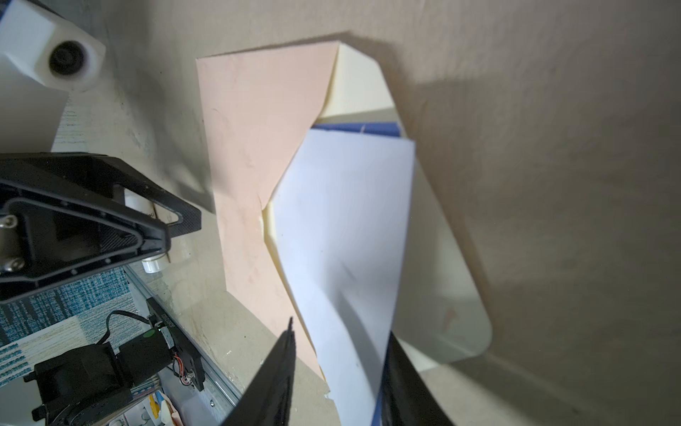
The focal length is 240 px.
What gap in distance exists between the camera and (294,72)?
9.5 cm

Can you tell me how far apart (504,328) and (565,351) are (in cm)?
1.4

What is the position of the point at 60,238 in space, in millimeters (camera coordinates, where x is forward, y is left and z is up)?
(137, 158, -15)

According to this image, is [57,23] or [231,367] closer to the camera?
[57,23]

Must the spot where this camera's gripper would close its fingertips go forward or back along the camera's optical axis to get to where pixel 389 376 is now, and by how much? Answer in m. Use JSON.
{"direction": "back", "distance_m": 0.017}

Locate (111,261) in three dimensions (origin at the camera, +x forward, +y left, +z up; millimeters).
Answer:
(134, 126, -27)

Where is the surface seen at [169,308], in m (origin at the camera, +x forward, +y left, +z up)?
(0.382, 0.267, -0.147)

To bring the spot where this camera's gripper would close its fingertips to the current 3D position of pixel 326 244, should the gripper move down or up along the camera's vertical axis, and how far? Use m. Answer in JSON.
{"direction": "up", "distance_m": 0.036}

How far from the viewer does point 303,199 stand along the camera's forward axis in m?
0.107

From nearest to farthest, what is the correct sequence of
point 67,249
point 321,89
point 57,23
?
1. point 321,89
2. point 57,23
3. point 67,249

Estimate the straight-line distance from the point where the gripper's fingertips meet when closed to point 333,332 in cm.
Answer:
2.6

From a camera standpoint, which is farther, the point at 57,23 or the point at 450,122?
the point at 57,23

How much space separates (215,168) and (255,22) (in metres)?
0.088

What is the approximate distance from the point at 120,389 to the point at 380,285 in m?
0.438

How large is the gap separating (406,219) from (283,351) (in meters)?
0.058

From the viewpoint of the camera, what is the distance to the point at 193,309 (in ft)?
0.965

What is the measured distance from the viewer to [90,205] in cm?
12.2

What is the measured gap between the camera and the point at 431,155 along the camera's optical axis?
74 millimetres

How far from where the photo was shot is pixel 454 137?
0.069 metres

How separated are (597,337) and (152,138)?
0.997 feet

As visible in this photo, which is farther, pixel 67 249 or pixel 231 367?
pixel 231 367

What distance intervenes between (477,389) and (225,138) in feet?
0.534

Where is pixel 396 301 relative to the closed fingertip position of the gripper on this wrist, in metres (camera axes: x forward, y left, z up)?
(0.000, -0.024, 0.017)

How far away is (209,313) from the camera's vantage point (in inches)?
10.25

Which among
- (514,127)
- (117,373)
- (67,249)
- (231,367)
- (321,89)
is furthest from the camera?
(117,373)

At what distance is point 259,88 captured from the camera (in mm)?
110

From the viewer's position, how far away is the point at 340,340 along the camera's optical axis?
11.7cm
